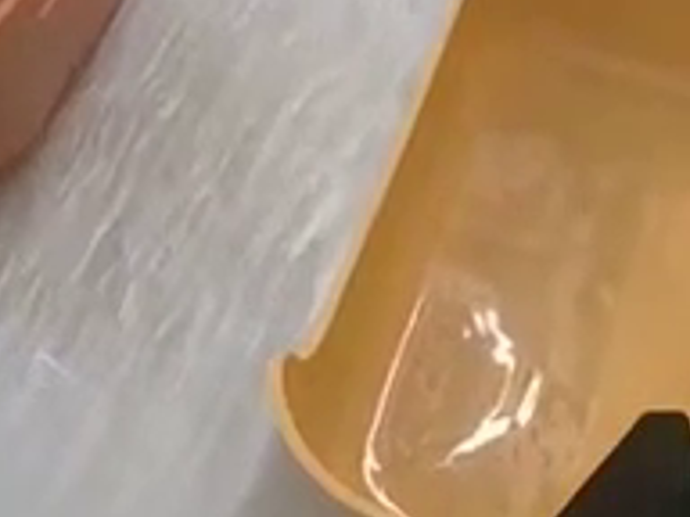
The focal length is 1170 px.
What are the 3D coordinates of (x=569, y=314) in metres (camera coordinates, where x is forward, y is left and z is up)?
(0.340, -0.067, -0.016)

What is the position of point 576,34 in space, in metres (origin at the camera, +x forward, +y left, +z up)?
(0.370, -0.075, 0.072)

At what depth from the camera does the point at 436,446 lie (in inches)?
12.61

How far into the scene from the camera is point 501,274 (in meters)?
0.344

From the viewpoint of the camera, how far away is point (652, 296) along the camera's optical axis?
0.343m

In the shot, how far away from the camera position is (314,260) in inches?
13.67

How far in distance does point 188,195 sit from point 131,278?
3.0cm

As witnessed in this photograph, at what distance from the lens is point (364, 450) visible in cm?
31.9

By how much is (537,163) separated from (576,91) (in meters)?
0.031

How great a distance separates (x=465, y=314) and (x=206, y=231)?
0.255 feet

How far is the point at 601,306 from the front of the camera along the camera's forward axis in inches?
13.44

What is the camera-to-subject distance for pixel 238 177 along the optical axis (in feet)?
1.174

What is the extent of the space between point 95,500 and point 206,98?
12.4cm

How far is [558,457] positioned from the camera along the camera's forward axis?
1.051ft

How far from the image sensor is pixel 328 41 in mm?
380

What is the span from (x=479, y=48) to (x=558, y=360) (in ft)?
0.325

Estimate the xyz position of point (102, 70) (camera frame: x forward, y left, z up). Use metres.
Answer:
(0.372, 0.070, 0.056)

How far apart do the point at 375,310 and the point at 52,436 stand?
88 mm
